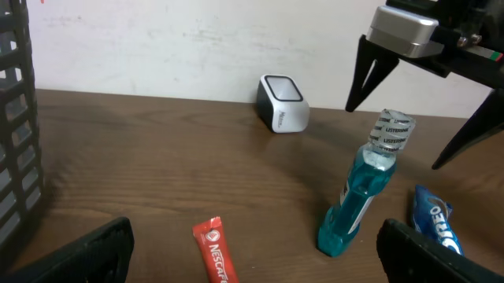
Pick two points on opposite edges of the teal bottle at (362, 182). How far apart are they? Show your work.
Real size ≈ 3.3 cm
Endpoints: (348, 175), (379, 191)
Apparent size = √((379 − 348)² + (191 − 175)²) = 35 px
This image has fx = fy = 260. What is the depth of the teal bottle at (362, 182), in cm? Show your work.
Distance from the camera = focal length × real size / apparent size = 260 × 3.3 / 35 = 24.5 cm
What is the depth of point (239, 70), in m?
0.60
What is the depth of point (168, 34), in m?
0.52
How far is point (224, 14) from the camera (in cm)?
52.9
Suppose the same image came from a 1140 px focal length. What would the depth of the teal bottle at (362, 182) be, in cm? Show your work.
Distance from the camera = focal length × real size / apparent size = 1140 × 3.3 / 35 = 107.5 cm
